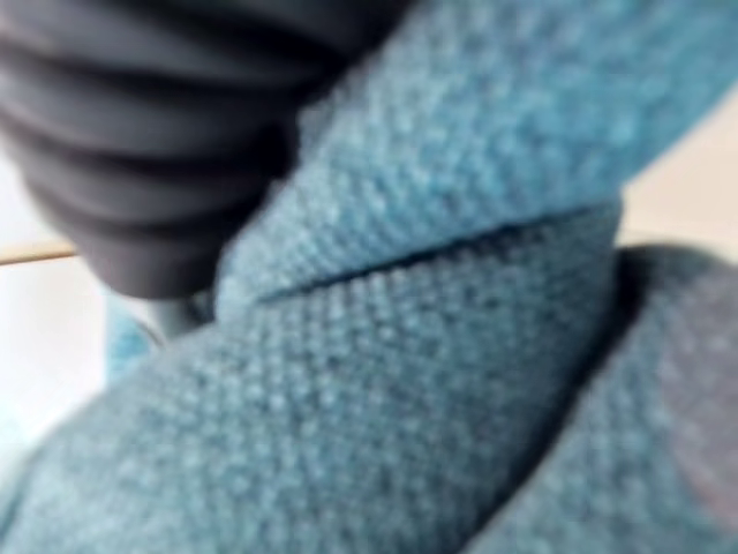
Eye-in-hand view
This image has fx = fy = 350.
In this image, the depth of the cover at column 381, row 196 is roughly 4.6 cm.
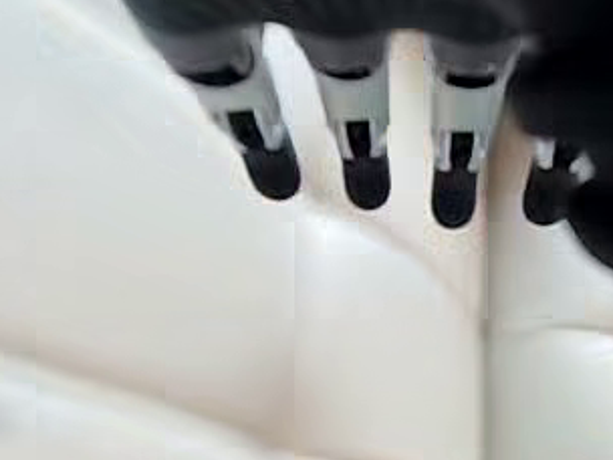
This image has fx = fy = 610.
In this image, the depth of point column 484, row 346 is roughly 59.0 cm.
